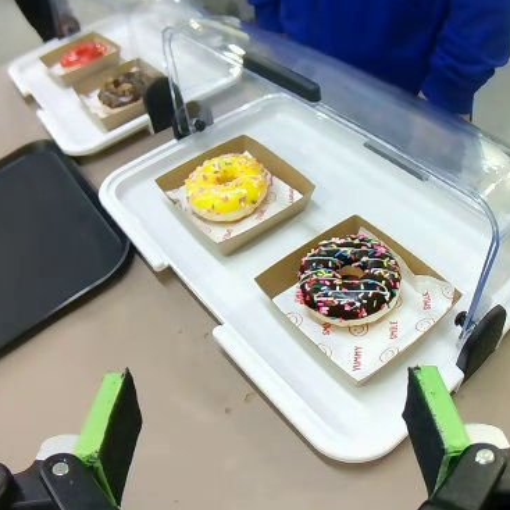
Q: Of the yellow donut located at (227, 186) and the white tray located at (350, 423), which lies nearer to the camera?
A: The white tray, by the look of it.
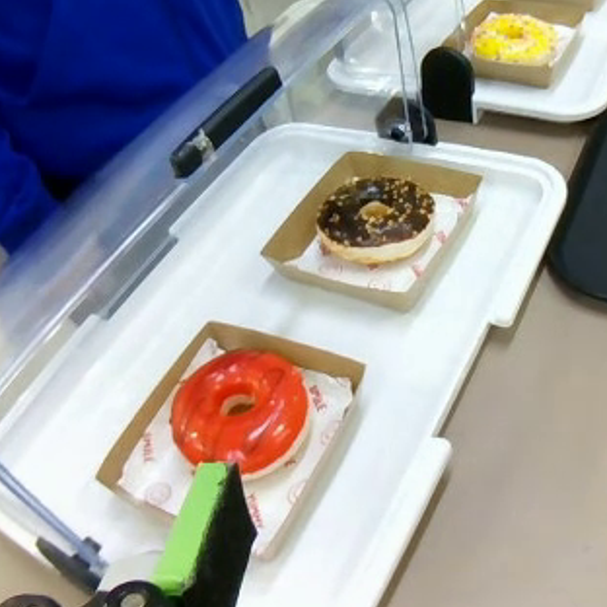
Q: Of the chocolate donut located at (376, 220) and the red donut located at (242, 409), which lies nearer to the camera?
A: The red donut, by the look of it.
